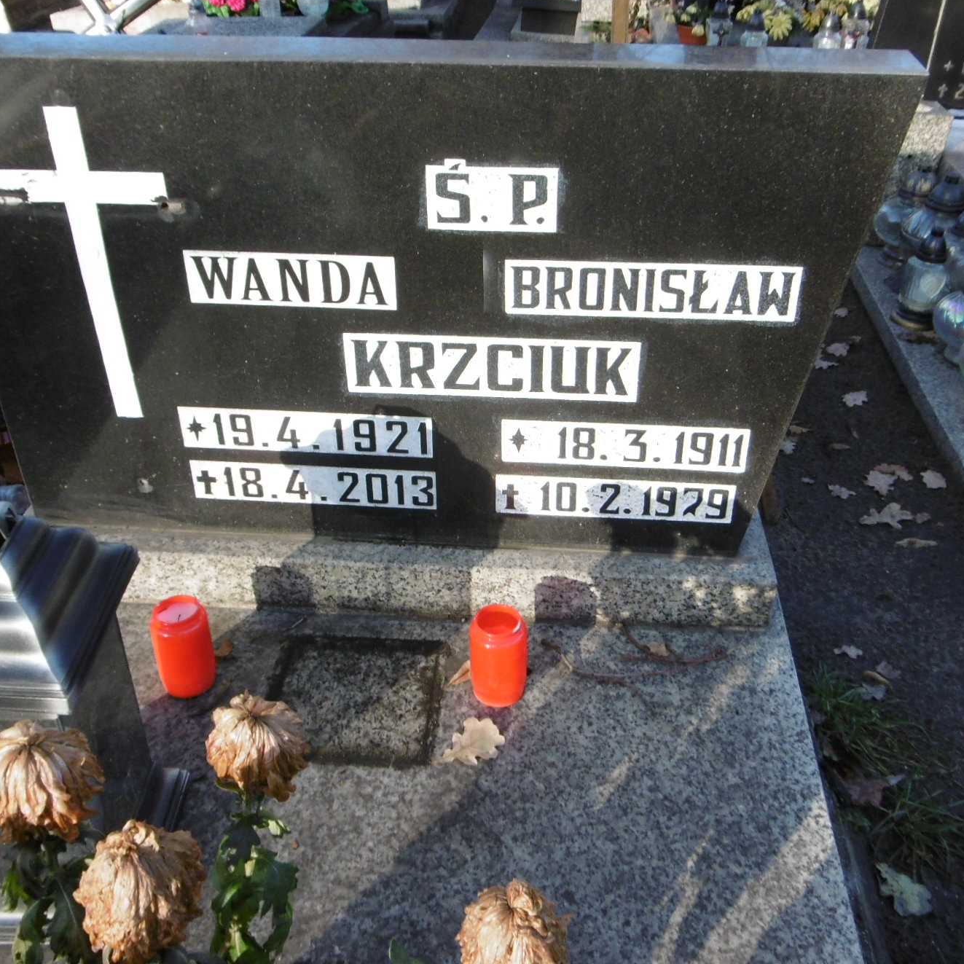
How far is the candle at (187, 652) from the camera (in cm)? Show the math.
Edge pixels: (172, 596), (193, 697)
Actual size ≈ 12.3 cm
Size in the image = √((193 − 172)² + (697 − 596)²) = 103 px
Focal length ≈ 1030 px
Distance = focal length × actual size ÷ size in the image = 1030 × 12.3 ÷ 103 = 123.0 cm
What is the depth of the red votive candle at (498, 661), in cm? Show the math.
Edge pixels: (497, 603), (497, 707)
Actual size ≈ 12.2 cm
Size in the image = 707 − 603 = 104 px
Distance = focal length × actual size ÷ size in the image = 1030 × 12.2 ÷ 104 = 120.8 cm
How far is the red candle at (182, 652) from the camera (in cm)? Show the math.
Edge pixels: (173, 596), (193, 696)
Actual size ≈ 12.2 cm
Size in the image = √((193 − 173)² + (696 − 596)²) = 102 px
Distance = focal length × actual size ÷ size in the image = 1030 × 12.2 ÷ 102 = 123.2 cm
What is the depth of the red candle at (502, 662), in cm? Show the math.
Edge pixels: (498, 604), (498, 707)
Actual size ≈ 12.2 cm
Size in the image = 707 − 604 = 103 px
Distance = focal length × actual size ÷ size in the image = 1030 × 12.2 ÷ 103 = 122.0 cm
